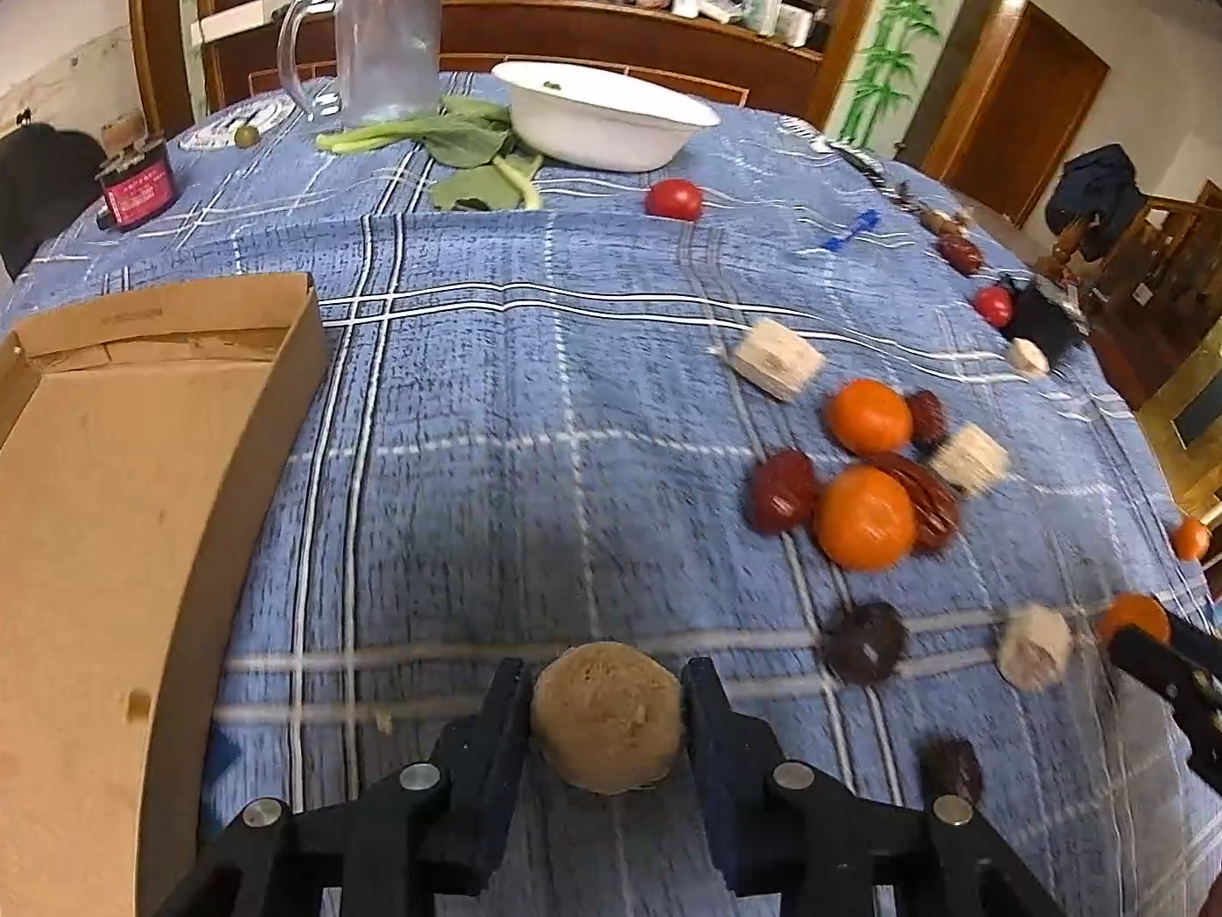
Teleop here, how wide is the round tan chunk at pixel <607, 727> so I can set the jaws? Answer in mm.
30 millimeters

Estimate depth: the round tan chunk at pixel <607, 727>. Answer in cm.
10 centimeters

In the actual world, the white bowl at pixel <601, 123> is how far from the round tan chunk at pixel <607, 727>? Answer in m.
0.31 meters

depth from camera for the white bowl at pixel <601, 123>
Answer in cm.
24 centimeters

